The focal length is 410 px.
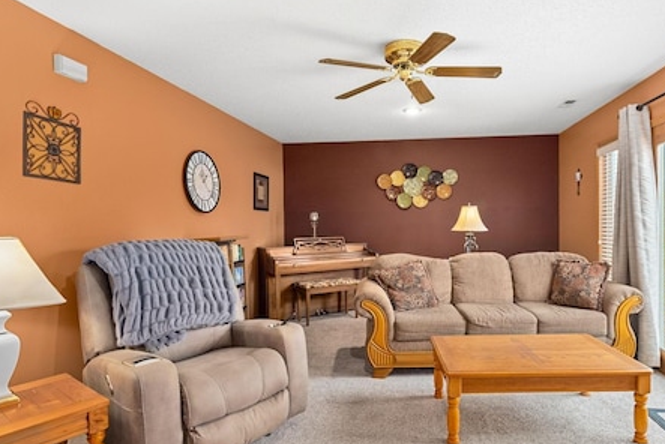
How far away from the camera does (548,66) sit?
10.2 ft

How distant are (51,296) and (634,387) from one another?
9.31 ft

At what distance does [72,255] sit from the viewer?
8.80ft

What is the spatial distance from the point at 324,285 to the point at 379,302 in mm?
2029

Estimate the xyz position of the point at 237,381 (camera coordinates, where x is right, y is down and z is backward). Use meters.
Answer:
(-0.46, 0.80, -2.02)

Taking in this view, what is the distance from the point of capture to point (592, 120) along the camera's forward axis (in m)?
4.39

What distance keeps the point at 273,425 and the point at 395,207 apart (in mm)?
4137

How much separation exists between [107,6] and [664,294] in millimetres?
4384

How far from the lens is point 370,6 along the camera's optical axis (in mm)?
2356

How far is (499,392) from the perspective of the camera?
6.65ft

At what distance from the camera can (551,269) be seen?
3.61 metres

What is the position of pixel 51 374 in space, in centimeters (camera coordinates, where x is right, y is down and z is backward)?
(-162, 90, -249)

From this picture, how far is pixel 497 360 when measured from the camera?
2188mm

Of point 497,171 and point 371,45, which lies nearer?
point 371,45

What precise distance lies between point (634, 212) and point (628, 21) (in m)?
1.49

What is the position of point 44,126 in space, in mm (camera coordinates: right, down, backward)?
(-1617, -524, -2559)

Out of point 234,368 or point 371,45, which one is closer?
point 234,368

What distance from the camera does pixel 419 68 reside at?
293cm

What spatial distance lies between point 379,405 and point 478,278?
1684 millimetres

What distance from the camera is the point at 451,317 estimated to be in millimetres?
3168

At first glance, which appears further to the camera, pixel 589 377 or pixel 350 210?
pixel 350 210

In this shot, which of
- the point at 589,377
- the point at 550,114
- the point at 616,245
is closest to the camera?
the point at 589,377

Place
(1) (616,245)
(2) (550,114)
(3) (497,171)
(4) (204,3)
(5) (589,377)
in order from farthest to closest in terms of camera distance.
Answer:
(3) (497,171) → (2) (550,114) → (1) (616,245) → (4) (204,3) → (5) (589,377)
